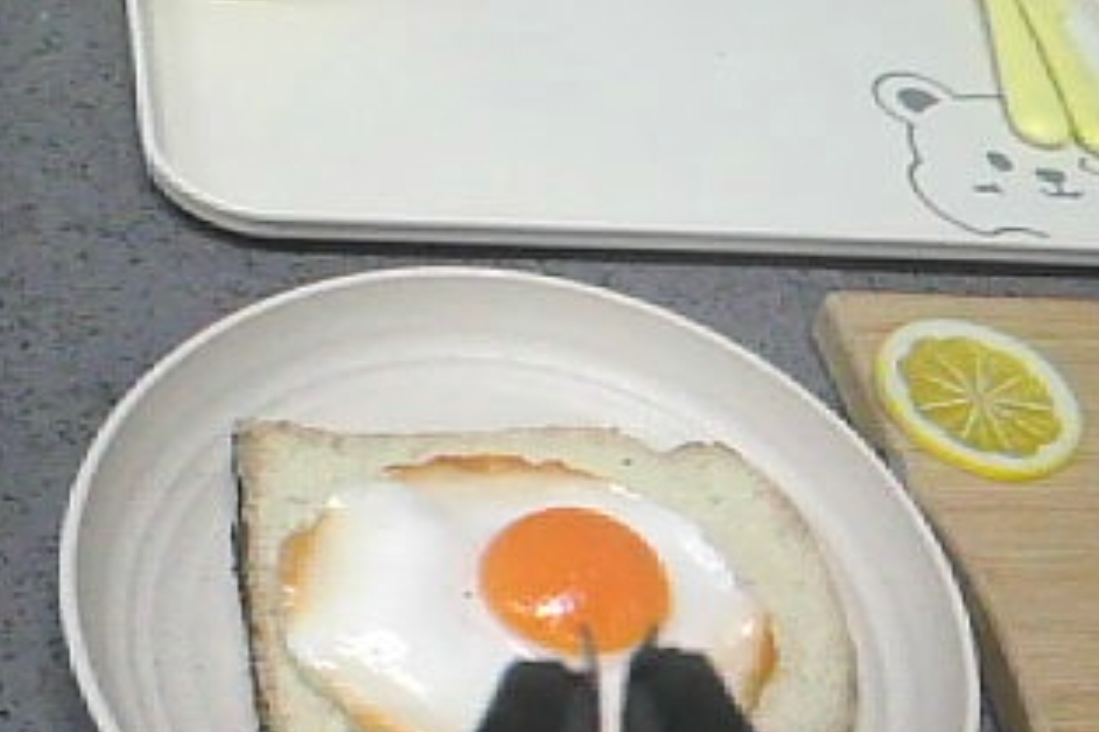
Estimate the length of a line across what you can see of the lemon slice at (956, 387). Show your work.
Actual span ≈ 5.8 cm
Opposite edges: (879, 349), (1077, 447)
Span in pixels = sqrt((1077 - 879)^2 + (447 - 349)^2) = 221 px
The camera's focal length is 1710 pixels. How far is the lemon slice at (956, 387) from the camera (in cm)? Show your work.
Distance from the camera = focal length * actual span / span in pixels = 1710 * 5.8 / 221 = 44.9 cm
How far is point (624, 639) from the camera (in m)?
0.36
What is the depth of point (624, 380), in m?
0.43
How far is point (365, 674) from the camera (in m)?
0.34
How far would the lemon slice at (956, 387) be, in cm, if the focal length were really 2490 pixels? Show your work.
Distance from the camera = focal length * actual span / span in pixels = 2490 * 5.8 / 221 = 65.3 cm
